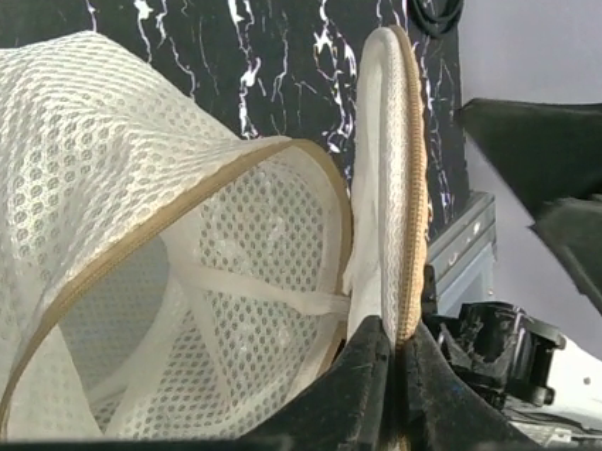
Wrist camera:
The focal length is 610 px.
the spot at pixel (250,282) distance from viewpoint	7.7 inches
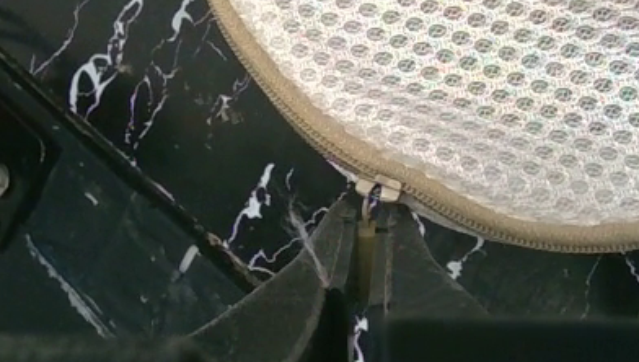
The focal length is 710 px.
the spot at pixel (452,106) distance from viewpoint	5.3 inches
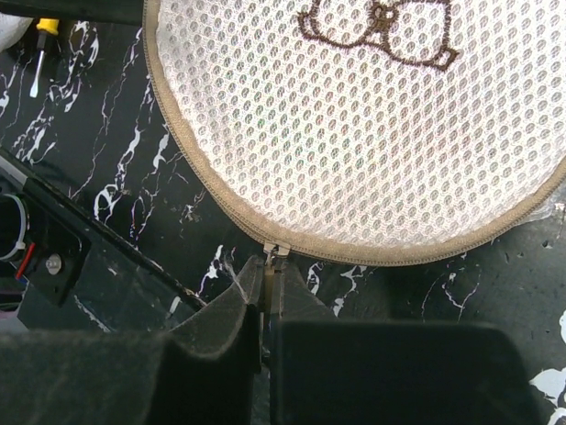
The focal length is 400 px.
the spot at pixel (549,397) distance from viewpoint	7.7 inches
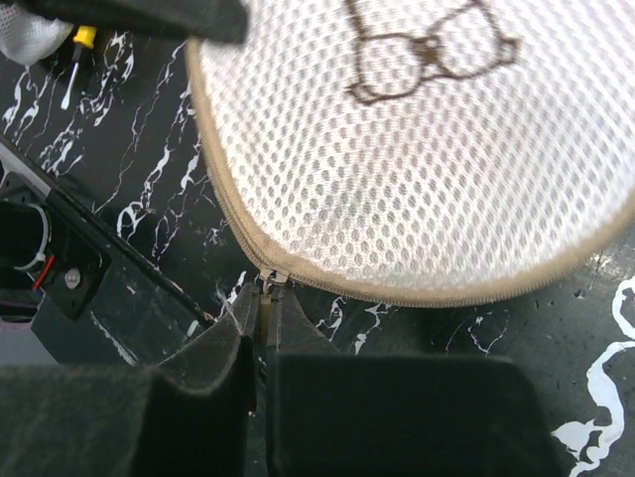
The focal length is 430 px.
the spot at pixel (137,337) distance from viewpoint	13.7 inches
